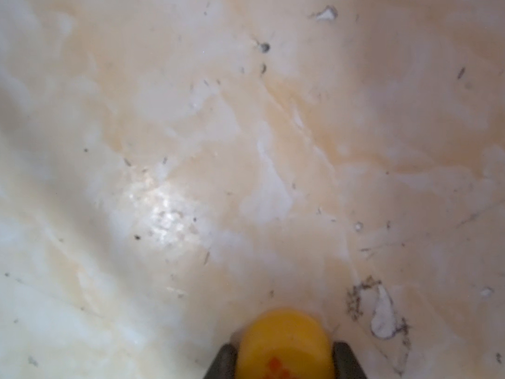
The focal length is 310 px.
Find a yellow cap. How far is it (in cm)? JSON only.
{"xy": [284, 361], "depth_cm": 8.2}
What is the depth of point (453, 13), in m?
0.085
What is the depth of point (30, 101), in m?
0.084
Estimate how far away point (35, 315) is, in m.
0.093
